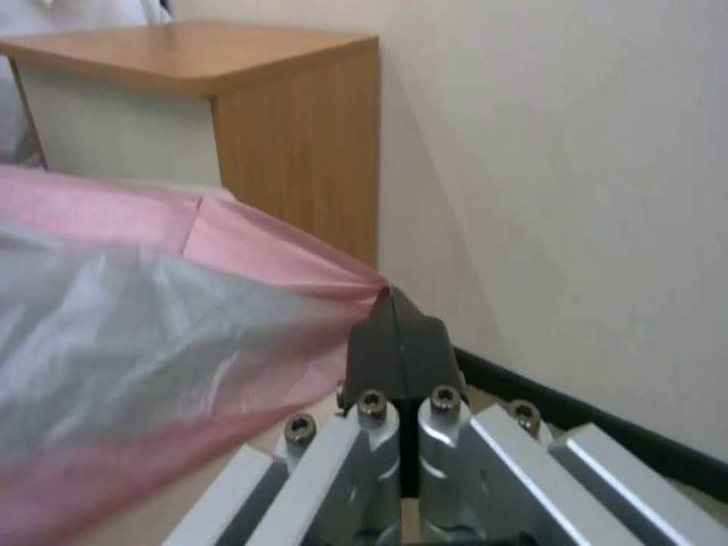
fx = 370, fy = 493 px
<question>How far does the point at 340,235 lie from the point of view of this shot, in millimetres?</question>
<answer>576 millimeters</answer>
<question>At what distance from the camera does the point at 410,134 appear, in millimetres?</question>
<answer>598 millimeters</answer>
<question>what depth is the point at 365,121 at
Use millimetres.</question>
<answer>572 millimeters</answer>
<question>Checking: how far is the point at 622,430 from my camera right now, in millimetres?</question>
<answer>591 millimeters</answer>
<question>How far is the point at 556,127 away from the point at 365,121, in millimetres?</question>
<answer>271 millimeters</answer>
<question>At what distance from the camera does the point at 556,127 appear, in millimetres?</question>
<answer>497 millimeters</answer>
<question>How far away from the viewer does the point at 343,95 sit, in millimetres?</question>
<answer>506 millimeters</answer>
